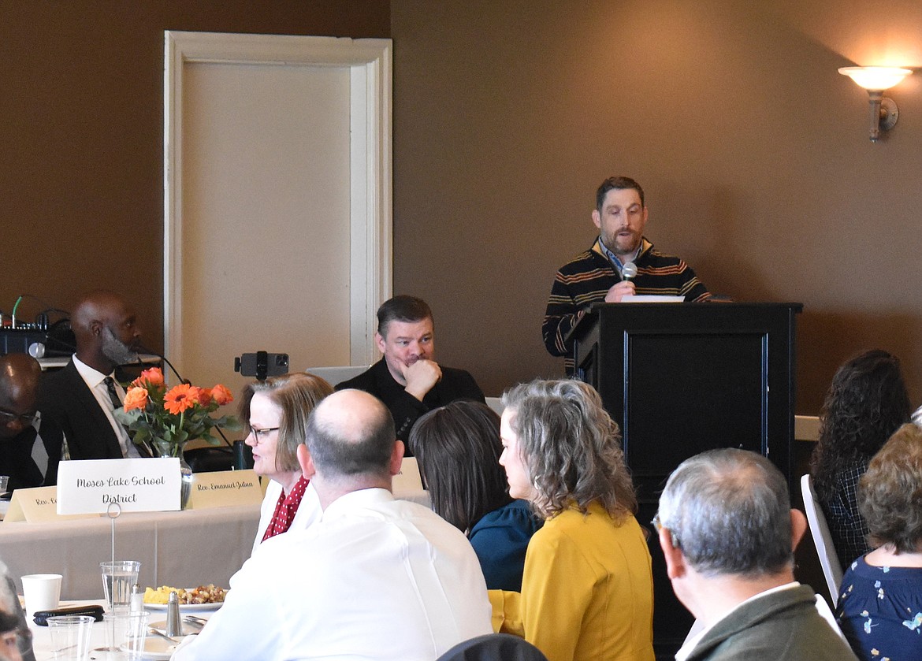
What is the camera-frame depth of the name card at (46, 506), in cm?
518.0
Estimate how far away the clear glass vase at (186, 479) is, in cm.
571.1
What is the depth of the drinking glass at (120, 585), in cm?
447.7
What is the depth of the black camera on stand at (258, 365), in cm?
916.4
